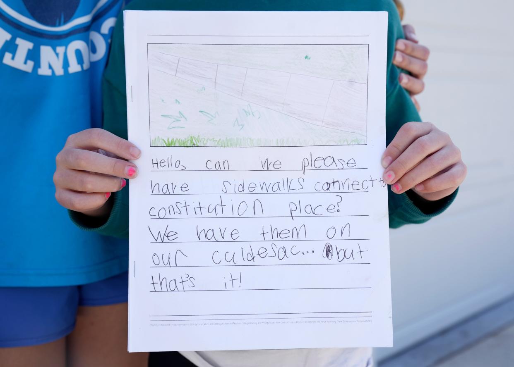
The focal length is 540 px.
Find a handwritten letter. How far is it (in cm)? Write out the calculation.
Location: (258, 180)
Endpoints: (253, 14), (261, 347)
Span in the image = √((261 - 253)² + (347 - 14)²) = 333 px
True span ≈ 27.5 cm
Depth = focal length · true span / span in the image = 540 · 27.5 / 333 = 44.6 cm
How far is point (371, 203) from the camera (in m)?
0.45
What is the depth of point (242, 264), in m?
0.45
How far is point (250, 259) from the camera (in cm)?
44.7
